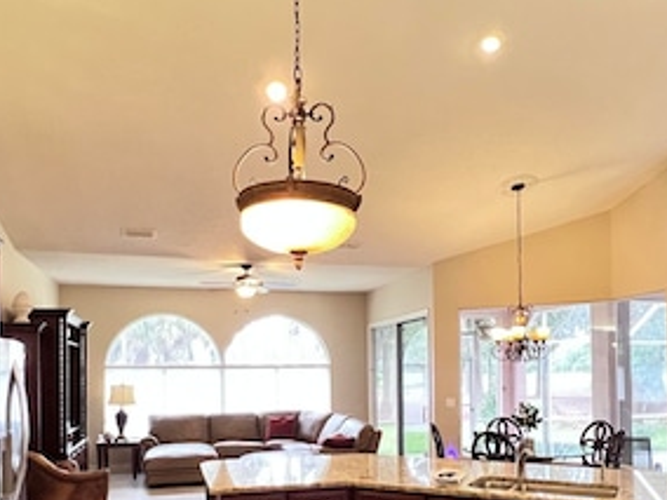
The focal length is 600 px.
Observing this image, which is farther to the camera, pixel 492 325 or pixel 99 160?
pixel 492 325

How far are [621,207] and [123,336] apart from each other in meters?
7.29

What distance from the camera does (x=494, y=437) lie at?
16.0 ft

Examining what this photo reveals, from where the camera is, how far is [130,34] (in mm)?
3711

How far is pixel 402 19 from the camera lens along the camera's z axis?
3.62 m

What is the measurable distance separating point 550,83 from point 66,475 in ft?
15.7

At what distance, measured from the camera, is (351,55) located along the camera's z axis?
12.7 feet

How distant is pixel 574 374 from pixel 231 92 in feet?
19.2

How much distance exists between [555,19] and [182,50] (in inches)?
84.8

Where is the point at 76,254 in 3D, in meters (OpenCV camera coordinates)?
(-2.99, 0.12, 7.18)

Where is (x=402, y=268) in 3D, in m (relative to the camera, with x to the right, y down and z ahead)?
(1.00, 0.34, 8.70)

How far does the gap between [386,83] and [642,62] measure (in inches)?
64.3

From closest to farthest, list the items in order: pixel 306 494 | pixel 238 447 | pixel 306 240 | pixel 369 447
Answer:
pixel 306 240 → pixel 306 494 → pixel 369 447 → pixel 238 447

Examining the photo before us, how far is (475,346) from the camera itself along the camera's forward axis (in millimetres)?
7884

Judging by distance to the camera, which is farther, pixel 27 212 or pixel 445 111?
pixel 27 212

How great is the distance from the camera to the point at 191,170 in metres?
5.10

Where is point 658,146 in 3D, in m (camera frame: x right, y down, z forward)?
(2.75, -0.82, 5.27)

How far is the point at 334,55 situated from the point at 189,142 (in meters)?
1.43

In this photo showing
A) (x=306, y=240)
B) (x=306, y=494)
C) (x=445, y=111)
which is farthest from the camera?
(x=445, y=111)

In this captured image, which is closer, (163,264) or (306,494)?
(306,494)

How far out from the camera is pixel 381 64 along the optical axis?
3.97 metres

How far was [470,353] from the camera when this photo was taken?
786cm

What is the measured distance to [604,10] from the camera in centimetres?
361
